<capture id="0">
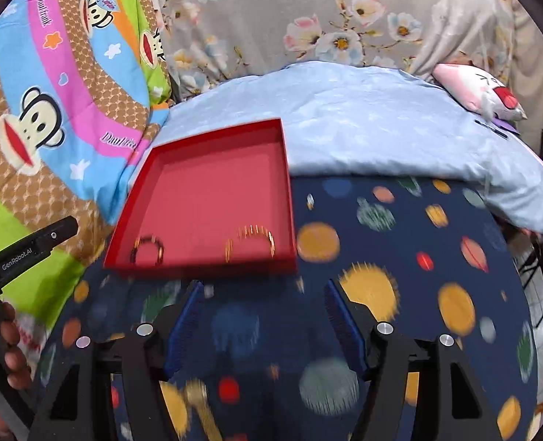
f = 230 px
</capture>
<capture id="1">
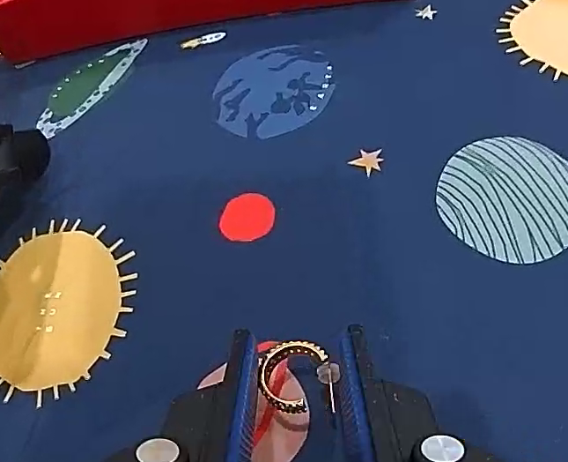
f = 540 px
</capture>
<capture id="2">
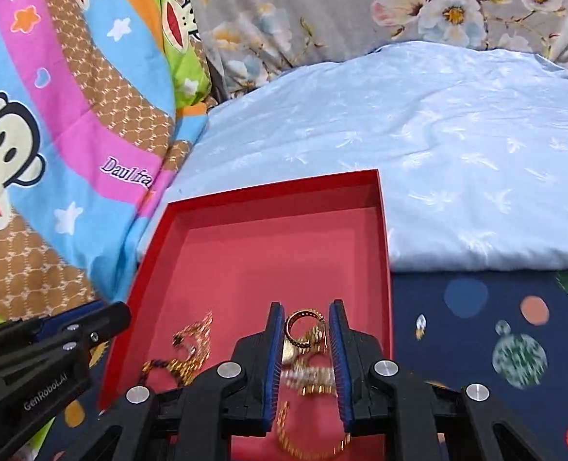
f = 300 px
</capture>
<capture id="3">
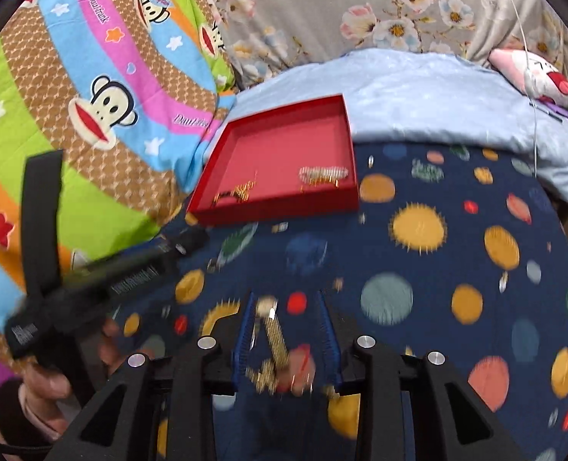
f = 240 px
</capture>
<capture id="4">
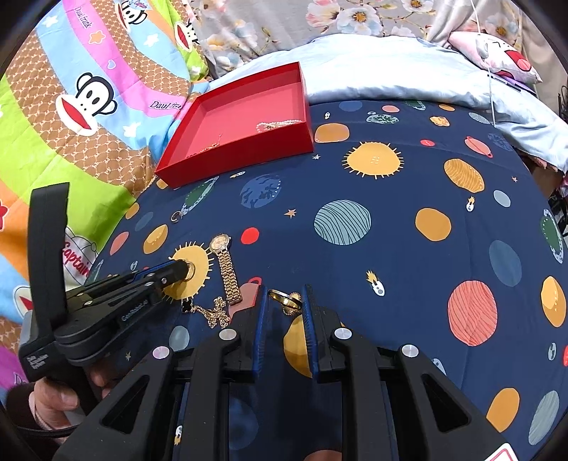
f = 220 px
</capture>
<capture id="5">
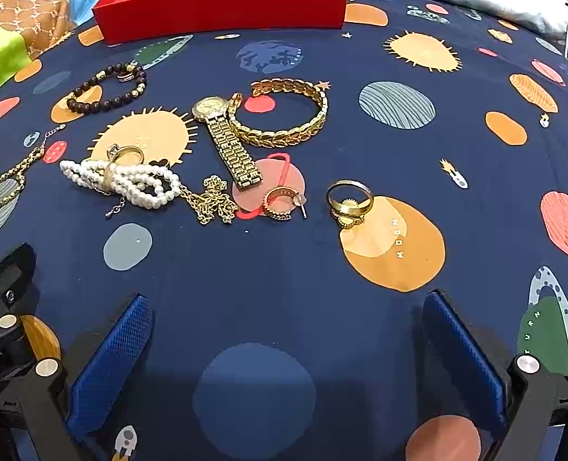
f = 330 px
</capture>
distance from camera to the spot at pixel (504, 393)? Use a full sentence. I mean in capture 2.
The camera's distance to the spot at pixel (504, 393) comes out to 0.153m.
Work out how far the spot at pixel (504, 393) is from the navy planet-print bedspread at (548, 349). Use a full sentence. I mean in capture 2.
The actual distance between the spot at pixel (504, 393) and the navy planet-print bedspread at (548, 349) is close to 0.060m.
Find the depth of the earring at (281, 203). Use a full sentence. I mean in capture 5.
The distance between the lens and the earring at (281, 203) is 0.152m.
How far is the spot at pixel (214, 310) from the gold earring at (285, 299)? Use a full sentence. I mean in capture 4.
The direct distance between the spot at pixel (214, 310) and the gold earring at (285, 299) works out to 0.081m.
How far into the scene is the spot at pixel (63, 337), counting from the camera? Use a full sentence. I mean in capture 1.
The camera sees the spot at pixel (63, 337) at a depth of 0.170m.
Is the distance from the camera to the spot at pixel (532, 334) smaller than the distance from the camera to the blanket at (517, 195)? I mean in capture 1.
Yes.
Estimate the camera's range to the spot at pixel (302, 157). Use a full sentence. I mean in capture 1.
The z-distance from the camera to the spot at pixel (302, 157) is 0.191m.
